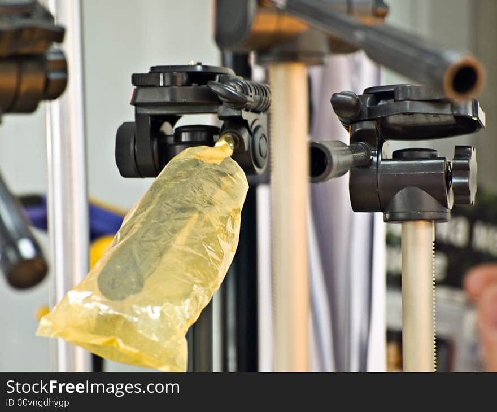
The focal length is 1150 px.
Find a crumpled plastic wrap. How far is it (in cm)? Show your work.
Pixel: (158, 266)
Endpoints: (97, 354), (231, 147)
Size in pixels = sqrt((231 - 97)^2 + (354 - 147)^2) = 247 px
True size ≈ 15.9 cm
Distance from the camera = focal length * true size / size in pixels = 1150 * 15.9 / 247 = 74.0 cm
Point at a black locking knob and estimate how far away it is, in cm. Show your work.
Pixel: (464, 175)
Endpoints: (463, 204), (464, 146)
Size in pixels = sqrt((464 - 463)^2 + (204 - 146)^2) = 58 px
True size ≈ 4.7 cm
Distance from the camera = focal length * true size / size in pixels = 1150 * 4.7 / 58 = 93.2 cm
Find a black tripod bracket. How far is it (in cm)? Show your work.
Pixel: (404, 167)
Endpoints: (314, 142), (475, 167)
Size in pixels = sqrt((475 - 314)^2 + (167 - 142)^2) = 163 px
True size ≈ 13.2 cm
Distance from the camera = focal length * true size / size in pixels = 1150 * 13.2 / 163 = 93.1 cm
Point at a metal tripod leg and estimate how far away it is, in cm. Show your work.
Pixel: (418, 296)
Endpoints: (418, 220), (418, 371)
Size in pixels = 371 - 220 = 151 px
True size ≈ 11.8 cm
Distance from the camera = focal length * true size / size in pixels = 1150 * 11.8 / 151 = 89.9 cm
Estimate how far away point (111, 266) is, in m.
0.737
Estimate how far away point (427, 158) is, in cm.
94.4
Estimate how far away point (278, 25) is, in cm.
65.3
